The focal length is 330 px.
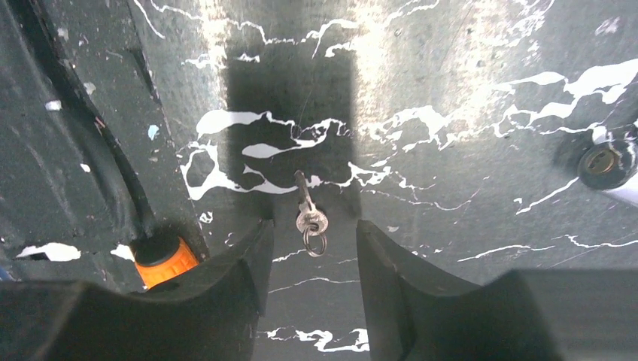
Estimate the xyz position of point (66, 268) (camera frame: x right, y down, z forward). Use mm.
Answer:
(-127, 42, 162)

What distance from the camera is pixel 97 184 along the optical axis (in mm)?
142

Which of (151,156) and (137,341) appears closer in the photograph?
(137,341)

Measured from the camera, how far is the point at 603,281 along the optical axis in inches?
1.33

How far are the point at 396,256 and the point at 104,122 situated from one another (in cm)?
12.3

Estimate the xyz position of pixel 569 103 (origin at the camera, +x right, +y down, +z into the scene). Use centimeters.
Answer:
(10.7, -3.4, 13.7)

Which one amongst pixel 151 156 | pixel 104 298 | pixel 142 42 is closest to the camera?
pixel 104 298

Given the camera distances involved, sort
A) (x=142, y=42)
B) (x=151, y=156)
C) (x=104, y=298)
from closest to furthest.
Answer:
1. (x=104, y=298)
2. (x=142, y=42)
3. (x=151, y=156)

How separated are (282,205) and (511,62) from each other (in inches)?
4.38

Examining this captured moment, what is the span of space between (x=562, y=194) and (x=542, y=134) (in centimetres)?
4.0

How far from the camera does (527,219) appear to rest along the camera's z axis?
16.7 cm

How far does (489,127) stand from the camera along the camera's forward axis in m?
0.140

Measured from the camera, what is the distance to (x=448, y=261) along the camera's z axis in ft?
0.583

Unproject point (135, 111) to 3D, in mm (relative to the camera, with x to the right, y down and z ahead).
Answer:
(-73, -28, 127)

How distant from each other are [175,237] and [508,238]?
17.3cm

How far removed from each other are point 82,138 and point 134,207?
0.036m

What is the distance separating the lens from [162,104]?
12.4 cm

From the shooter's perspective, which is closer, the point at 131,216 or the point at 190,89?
the point at 190,89

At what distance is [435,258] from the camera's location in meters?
0.176

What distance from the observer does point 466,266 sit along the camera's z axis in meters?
0.181

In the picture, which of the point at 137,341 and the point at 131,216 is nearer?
the point at 137,341

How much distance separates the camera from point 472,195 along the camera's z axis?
15.7 centimetres

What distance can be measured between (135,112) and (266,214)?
0.069 m
